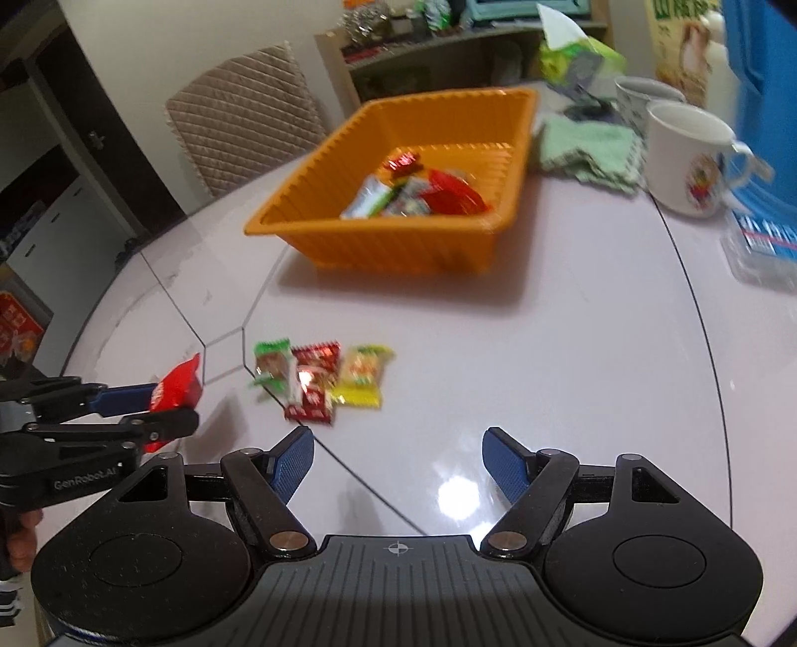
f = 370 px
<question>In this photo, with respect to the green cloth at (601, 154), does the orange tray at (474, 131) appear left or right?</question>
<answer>Left.</answer>
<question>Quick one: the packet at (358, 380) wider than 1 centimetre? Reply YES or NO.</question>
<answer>YES.</answer>
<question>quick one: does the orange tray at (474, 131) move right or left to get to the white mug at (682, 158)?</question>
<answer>Right.</answer>
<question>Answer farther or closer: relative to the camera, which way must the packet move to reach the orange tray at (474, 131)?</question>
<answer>Farther.</answer>
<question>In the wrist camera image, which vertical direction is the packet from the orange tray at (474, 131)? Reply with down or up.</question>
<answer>Down.</answer>
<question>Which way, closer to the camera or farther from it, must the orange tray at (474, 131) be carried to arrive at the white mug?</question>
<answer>Closer.</answer>
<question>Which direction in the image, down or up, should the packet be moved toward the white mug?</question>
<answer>Up.</answer>
